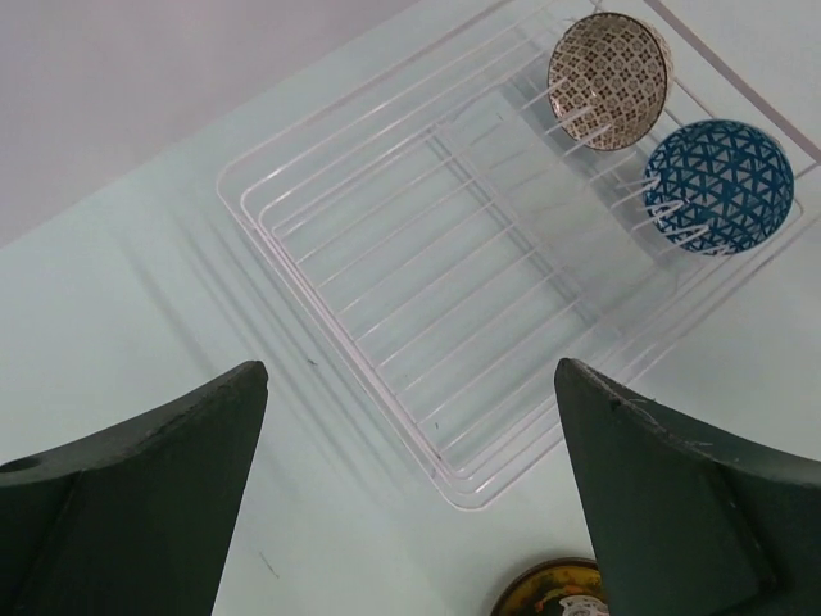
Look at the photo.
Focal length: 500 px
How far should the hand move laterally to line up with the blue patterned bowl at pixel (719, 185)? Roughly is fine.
right by 26 cm
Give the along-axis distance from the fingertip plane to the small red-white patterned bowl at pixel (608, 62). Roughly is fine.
approx. 36 cm
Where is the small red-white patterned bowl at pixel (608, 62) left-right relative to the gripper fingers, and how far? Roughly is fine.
right by 18 cm
